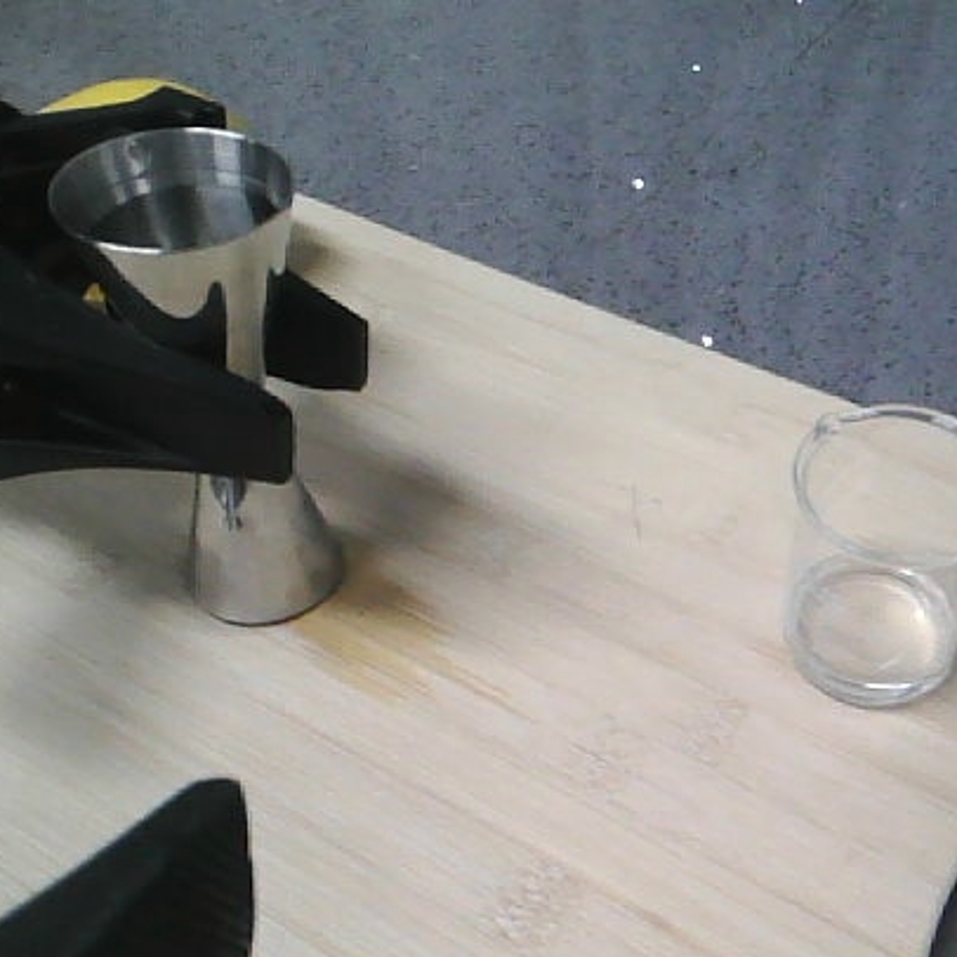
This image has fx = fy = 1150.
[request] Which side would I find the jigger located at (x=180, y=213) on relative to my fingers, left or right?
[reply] To bring the tool in line with the jigger located at (x=180, y=213), nudge it left.
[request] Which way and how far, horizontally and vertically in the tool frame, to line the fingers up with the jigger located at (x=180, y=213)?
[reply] To line the gripper up with the jigger located at (x=180, y=213) in its own frame, it should move 9.9 centimeters to the left and 4.9 centimeters up.
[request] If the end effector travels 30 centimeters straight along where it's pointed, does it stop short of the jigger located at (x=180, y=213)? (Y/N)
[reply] N
